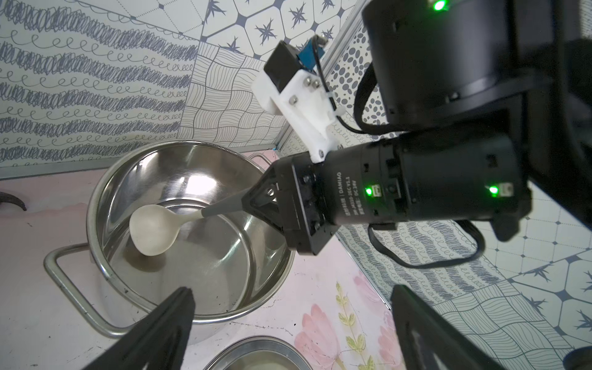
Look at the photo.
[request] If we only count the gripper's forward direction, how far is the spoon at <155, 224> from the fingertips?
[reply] Around 212mm.
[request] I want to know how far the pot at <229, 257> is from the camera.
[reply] Around 432mm.
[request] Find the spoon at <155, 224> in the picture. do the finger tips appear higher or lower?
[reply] Lower.
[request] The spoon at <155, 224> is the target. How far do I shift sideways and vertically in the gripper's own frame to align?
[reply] Left by 225mm; down by 127mm.
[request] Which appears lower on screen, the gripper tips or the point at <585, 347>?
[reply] The point at <585, 347>.
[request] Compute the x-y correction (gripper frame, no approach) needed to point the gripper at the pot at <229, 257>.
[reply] Left by 131mm; down by 242mm.
